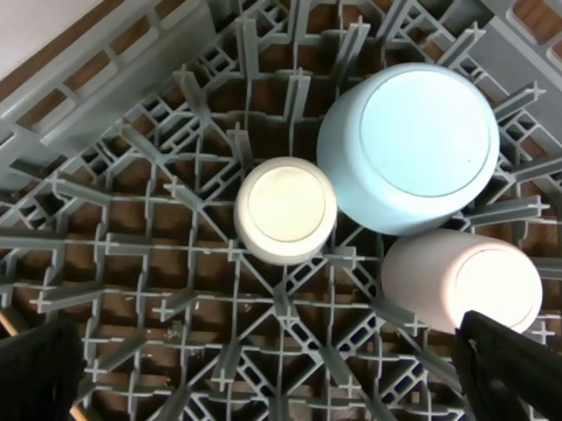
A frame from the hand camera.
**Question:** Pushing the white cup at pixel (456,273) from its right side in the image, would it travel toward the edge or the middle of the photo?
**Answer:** The middle

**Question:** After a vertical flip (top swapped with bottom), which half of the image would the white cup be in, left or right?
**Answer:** Right

